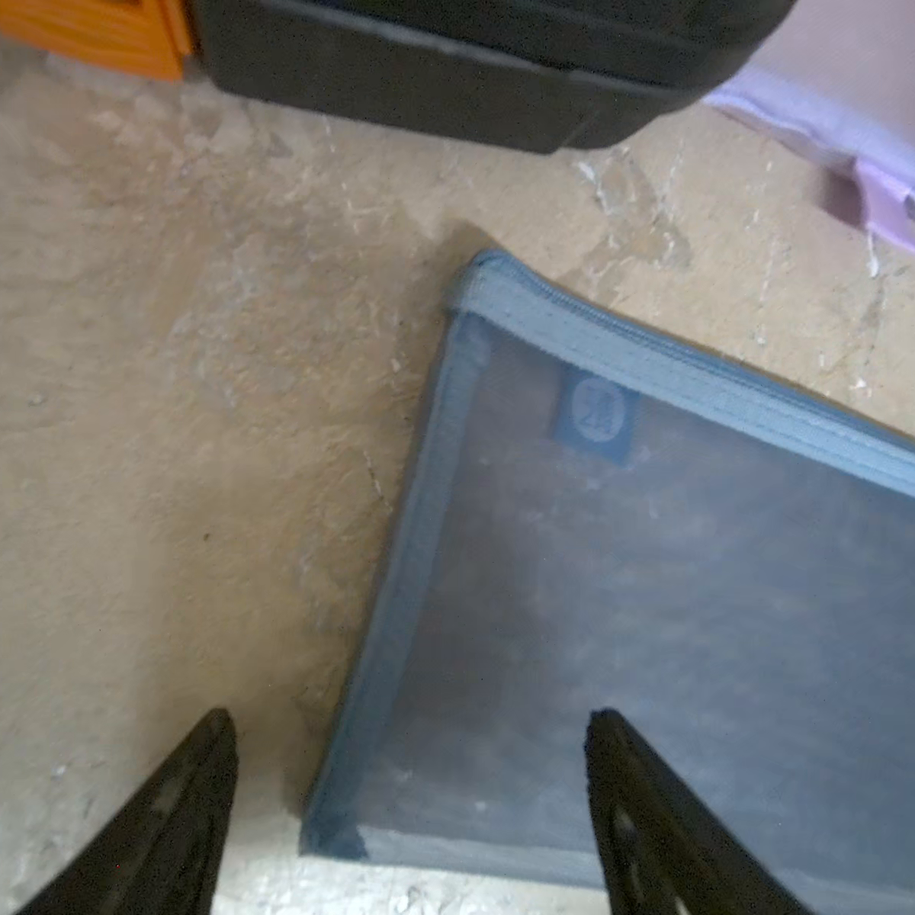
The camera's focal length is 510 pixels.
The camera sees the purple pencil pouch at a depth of 15.1 cm.
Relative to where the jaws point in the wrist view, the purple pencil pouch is 11.1 cm up.
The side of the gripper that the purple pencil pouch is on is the right.
